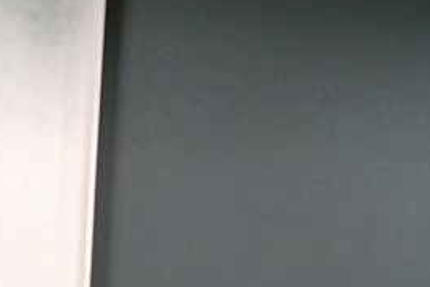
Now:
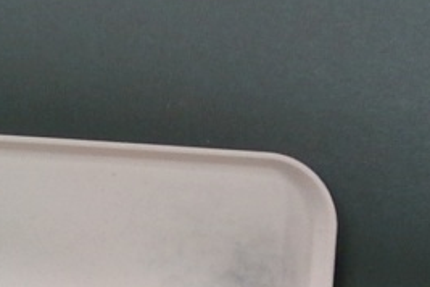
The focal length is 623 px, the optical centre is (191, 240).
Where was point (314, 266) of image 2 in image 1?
out of view
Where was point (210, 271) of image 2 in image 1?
out of view
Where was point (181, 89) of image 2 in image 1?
out of view
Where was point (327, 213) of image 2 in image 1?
out of view
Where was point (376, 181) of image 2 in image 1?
out of view
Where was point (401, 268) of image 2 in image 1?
out of view
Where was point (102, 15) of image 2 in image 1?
out of view
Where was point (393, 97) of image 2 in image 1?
out of view
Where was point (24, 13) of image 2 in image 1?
out of view
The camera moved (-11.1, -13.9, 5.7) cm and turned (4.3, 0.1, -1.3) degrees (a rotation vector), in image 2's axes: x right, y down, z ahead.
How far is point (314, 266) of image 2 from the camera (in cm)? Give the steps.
In image 1: out of view, so can't triangulate
Estimated depth ≈ 30.4 cm
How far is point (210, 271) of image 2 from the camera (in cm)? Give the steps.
In image 1: out of view, so can't triangulate
Estimated depth ≈ 30.8 cm
